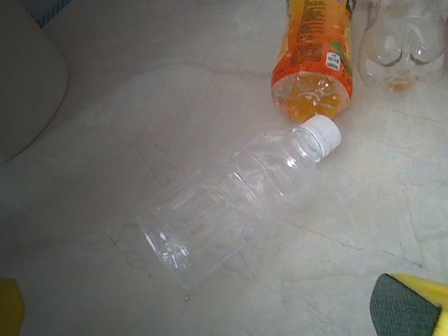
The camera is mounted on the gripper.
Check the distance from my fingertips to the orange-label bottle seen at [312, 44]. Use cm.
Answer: approx. 23.5 cm
